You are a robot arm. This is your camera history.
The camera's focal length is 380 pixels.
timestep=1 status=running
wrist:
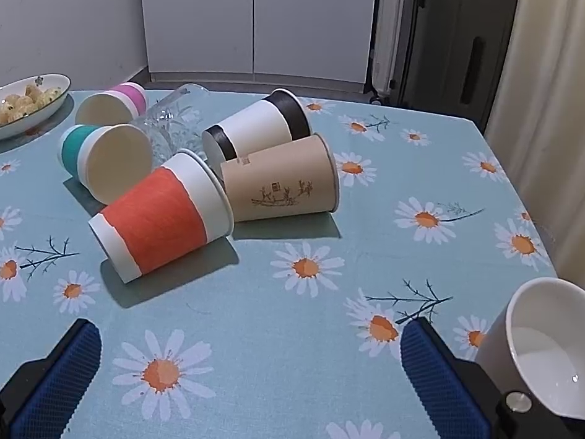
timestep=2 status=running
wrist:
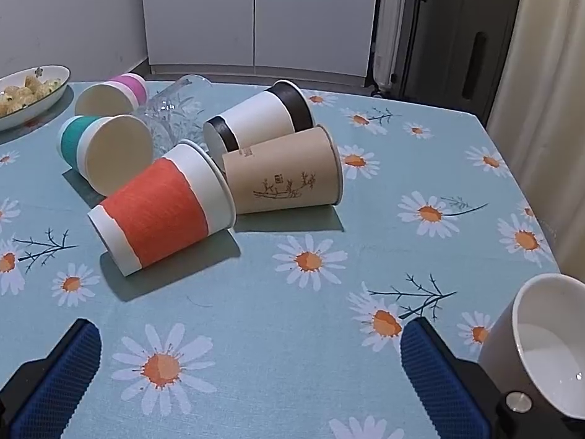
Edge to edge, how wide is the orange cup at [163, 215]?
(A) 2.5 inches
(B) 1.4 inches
A
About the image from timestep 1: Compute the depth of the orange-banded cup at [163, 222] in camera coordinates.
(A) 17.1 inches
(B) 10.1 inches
B
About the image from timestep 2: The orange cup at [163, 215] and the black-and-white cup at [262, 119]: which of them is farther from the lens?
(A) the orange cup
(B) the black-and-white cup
B
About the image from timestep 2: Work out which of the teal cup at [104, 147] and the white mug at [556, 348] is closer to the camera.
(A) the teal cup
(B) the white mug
B
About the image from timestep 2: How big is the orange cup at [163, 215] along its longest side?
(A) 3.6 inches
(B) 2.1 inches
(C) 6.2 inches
A
